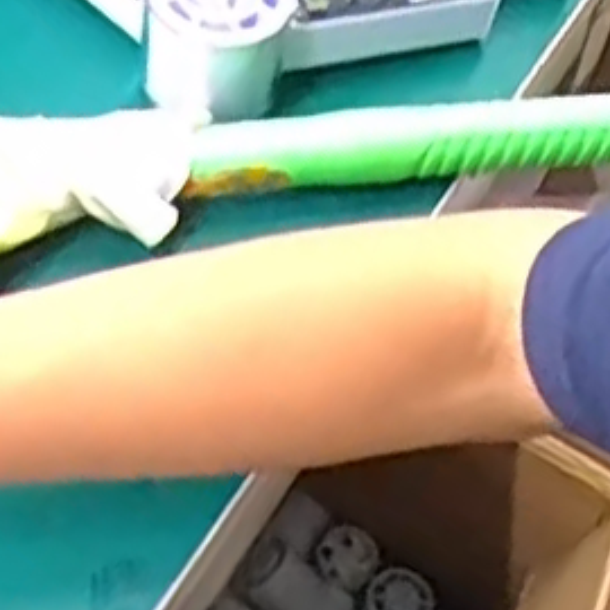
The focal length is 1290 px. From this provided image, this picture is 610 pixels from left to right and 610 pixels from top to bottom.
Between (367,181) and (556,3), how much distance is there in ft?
0.490

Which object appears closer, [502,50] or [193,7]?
[193,7]

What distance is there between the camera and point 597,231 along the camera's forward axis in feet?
1.151

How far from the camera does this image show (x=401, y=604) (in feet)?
3.562

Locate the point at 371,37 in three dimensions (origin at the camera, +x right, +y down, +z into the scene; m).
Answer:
(0.028, -0.112, 0.539)

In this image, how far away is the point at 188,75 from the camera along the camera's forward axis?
1.680 feet

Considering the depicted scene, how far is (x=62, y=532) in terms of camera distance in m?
0.434

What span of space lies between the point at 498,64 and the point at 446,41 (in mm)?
36

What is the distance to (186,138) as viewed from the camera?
0.483 metres

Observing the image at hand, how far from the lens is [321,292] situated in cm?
39.7

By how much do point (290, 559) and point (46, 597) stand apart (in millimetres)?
682

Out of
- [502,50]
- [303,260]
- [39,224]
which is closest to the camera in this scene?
[303,260]

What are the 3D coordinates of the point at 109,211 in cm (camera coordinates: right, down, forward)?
(-7.2, -3.5, 48.2)

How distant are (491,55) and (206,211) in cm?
15.6

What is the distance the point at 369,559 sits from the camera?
1113 millimetres

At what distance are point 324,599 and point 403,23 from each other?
665mm

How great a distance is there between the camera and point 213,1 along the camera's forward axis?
0.509 m

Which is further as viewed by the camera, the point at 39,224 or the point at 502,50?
the point at 502,50

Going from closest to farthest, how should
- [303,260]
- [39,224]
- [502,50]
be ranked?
1. [303,260]
2. [39,224]
3. [502,50]

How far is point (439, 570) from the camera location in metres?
1.105

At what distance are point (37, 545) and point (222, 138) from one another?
6.35 inches

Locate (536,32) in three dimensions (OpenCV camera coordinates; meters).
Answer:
(0.106, -0.125, 0.585)
